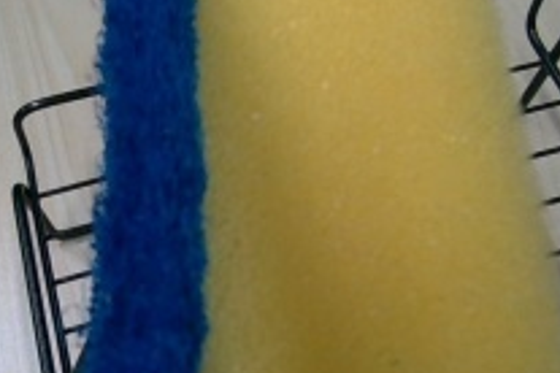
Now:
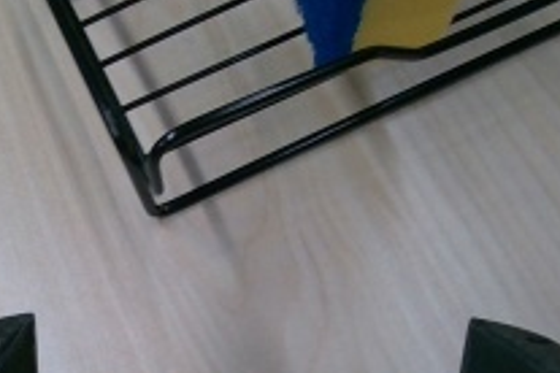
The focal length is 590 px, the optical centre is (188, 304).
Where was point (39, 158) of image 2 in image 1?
out of view
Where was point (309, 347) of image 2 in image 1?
out of view
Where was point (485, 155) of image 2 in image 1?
out of view
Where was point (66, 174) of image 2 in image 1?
out of view
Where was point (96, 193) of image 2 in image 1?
out of view
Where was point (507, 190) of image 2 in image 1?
out of view
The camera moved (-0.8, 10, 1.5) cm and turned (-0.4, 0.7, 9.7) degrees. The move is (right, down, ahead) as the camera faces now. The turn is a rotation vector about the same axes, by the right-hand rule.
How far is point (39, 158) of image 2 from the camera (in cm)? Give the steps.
Same point in image 1: out of view, so can't triangulate
Depth ~ 20.6 cm
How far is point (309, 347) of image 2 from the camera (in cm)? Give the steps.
Same point in image 1: out of view, so can't triangulate
Depth ~ 17.2 cm
